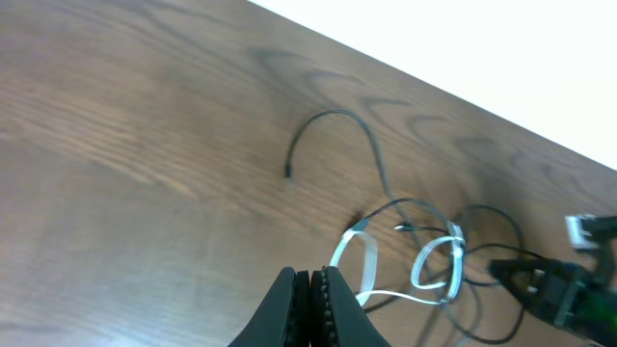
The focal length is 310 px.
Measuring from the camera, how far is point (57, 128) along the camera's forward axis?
389 mm

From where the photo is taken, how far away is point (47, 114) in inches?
15.37

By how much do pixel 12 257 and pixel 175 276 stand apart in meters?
0.17

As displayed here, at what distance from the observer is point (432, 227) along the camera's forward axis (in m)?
0.52

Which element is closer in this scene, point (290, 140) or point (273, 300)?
point (273, 300)

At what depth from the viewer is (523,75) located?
544mm

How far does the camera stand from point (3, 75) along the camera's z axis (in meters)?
0.39

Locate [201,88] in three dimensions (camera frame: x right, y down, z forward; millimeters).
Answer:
(-162, -127, 464)

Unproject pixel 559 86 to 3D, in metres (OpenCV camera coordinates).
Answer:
(0.438, -0.154, 0.545)

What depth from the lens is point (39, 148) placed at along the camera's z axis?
0.38 m

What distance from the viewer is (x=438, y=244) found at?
51.7 centimetres

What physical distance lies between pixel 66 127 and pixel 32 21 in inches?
6.29

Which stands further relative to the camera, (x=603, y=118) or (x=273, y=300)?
(x=603, y=118)

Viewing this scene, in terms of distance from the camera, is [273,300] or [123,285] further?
[123,285]

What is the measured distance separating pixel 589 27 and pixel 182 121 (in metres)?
0.59

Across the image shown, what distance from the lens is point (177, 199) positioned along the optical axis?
41.1cm

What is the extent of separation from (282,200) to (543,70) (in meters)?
0.49

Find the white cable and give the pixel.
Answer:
[371,265]
